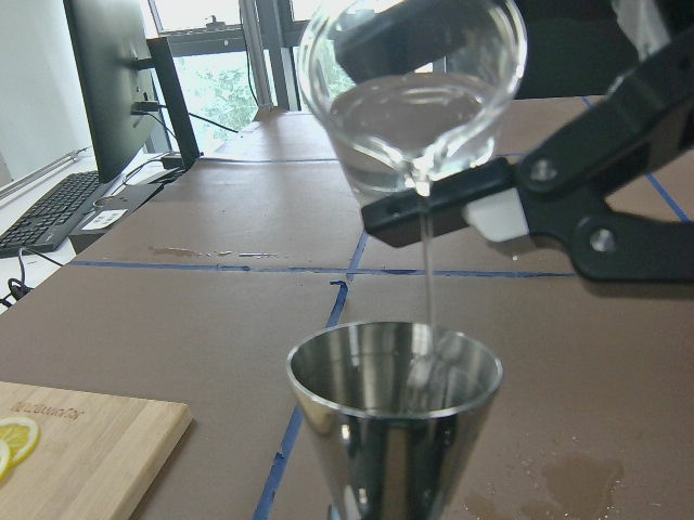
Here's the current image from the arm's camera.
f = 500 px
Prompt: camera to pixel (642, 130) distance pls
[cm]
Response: 10.3 cm or so.

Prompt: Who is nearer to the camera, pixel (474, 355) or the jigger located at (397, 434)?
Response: The jigger located at (397, 434).

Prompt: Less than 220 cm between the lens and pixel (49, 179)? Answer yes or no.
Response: Yes.

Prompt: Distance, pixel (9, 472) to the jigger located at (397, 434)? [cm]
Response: It's about 34.5 cm.

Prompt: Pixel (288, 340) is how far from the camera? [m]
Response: The camera is 0.498 m from pixel (288, 340).

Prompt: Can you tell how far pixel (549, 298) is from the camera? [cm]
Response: Around 51.5 cm.

